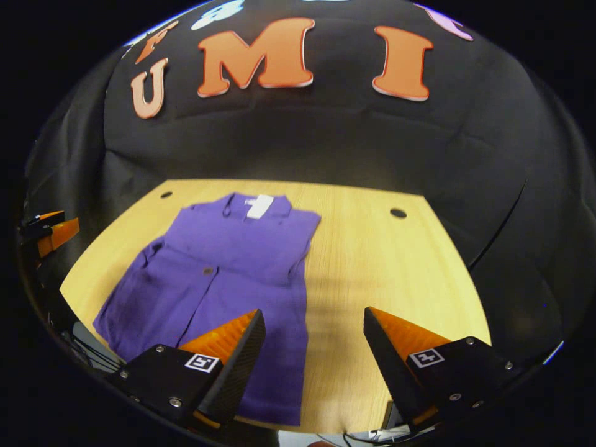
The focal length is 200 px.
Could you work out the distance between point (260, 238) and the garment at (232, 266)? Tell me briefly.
About 11.6 cm.
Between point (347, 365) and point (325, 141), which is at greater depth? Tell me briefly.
Probably point (325, 141).
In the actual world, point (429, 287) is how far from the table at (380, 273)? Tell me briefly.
The distance is about 10.7 cm.
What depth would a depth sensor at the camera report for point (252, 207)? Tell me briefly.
Estimated at 55.7 cm.
